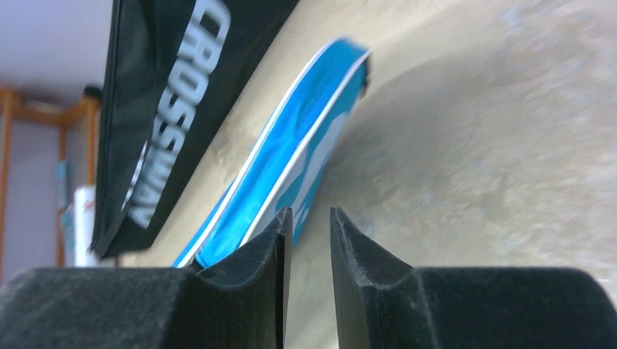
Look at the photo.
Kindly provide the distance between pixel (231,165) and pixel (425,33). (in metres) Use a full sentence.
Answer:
The distance of pixel (231,165) from pixel (425,33) is about 0.315m.
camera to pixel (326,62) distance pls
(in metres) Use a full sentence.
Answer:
From the lens, pixel (326,62) is about 0.193m away.
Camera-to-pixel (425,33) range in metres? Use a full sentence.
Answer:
As far as I can tell, pixel (425,33) is 0.335m from the camera.
